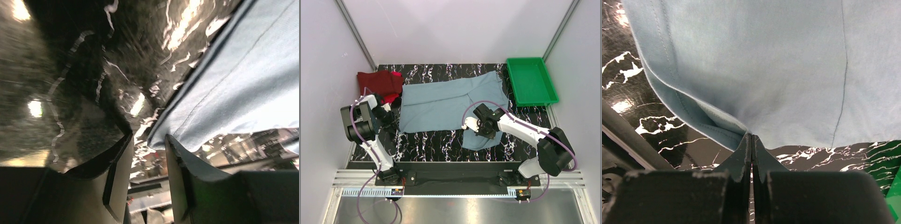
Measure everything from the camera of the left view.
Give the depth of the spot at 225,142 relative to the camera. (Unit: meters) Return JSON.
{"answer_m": 0.244}
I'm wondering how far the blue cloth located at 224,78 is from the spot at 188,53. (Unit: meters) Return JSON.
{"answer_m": 0.033}
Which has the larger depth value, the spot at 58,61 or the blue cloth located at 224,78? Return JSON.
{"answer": "blue cloth located at 224,78"}
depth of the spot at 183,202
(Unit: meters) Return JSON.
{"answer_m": 0.077}
